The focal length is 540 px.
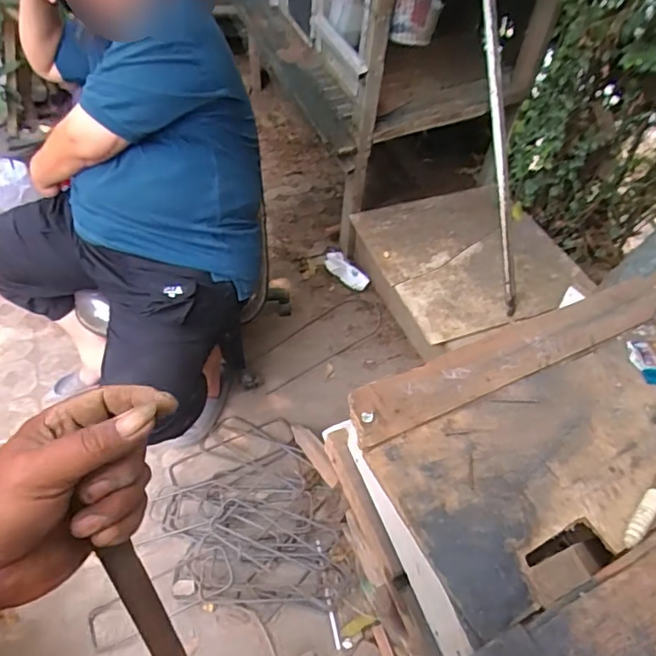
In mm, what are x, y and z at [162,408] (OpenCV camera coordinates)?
(-96, 47, 312)

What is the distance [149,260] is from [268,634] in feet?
2.835

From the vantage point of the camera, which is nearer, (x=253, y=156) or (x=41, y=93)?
(x=253, y=156)

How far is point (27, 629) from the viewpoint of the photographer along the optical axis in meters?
1.223

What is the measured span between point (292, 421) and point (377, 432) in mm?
922

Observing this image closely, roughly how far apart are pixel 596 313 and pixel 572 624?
494 mm

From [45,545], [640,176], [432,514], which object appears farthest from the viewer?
[640,176]

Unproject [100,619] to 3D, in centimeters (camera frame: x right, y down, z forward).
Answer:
(-52.2, 67.1, 123.2)

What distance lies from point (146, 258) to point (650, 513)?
0.993m

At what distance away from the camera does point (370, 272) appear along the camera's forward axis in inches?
72.10

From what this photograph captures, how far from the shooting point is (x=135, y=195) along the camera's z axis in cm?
112.2

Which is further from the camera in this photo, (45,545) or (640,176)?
(640,176)

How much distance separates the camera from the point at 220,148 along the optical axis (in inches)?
44.08

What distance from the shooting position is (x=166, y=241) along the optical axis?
3.769ft

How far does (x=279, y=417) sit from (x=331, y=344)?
0.992 feet

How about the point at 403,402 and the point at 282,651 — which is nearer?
the point at 403,402

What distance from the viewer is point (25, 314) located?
5.860 feet

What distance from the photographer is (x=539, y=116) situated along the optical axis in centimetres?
160.0

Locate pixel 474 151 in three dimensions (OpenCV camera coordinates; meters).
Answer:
(0.609, -0.733, 2.238)

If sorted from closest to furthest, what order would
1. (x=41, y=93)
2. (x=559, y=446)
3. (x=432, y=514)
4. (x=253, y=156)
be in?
(x=432, y=514)
(x=559, y=446)
(x=253, y=156)
(x=41, y=93)

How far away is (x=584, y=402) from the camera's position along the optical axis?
2.436ft

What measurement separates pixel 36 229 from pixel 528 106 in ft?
4.657

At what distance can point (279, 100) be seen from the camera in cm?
268.6
